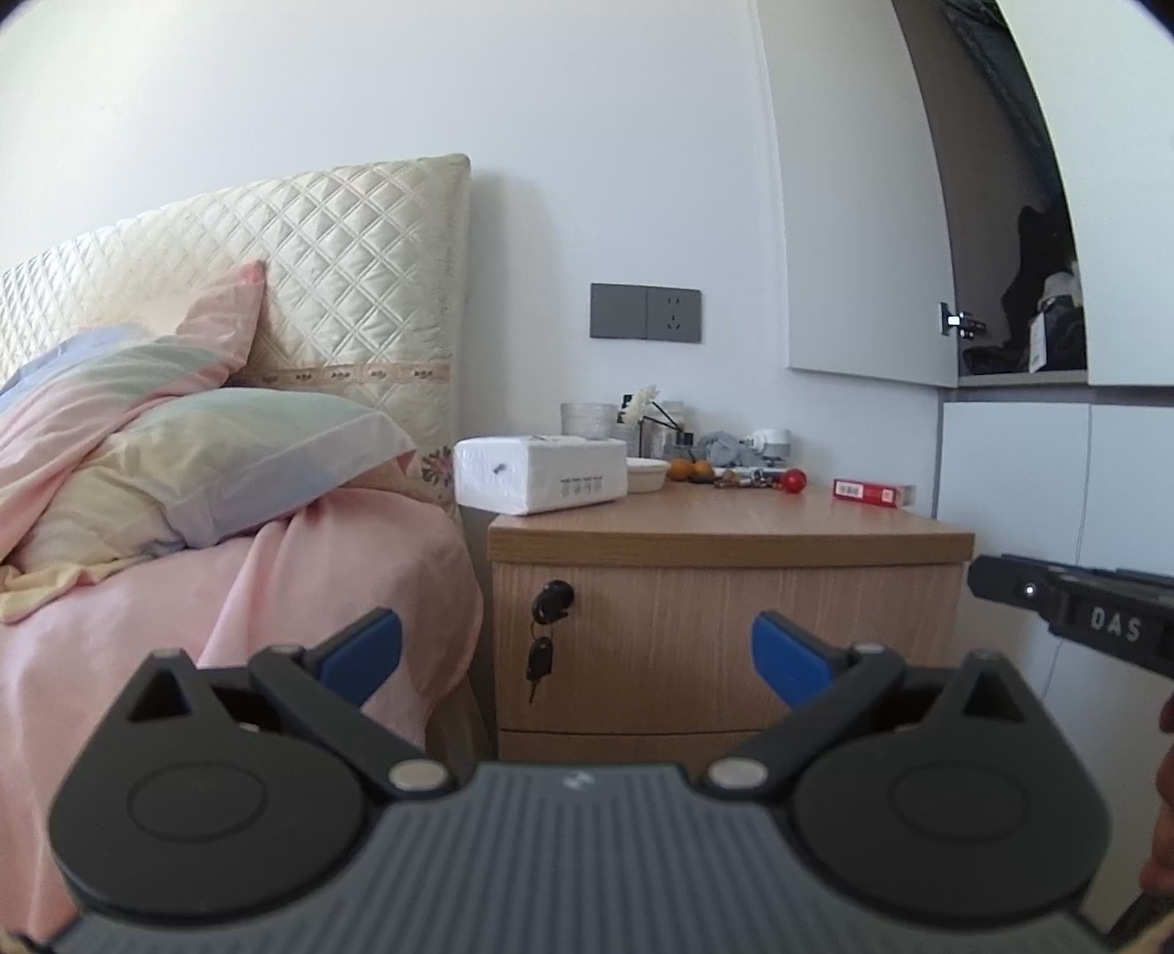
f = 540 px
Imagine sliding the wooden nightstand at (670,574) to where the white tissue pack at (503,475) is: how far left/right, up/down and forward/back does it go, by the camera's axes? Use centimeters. 12.2 centimetres to the left / 7.1 centimetres up / 4.0 centimetres forward
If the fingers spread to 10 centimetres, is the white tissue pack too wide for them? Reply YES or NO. NO
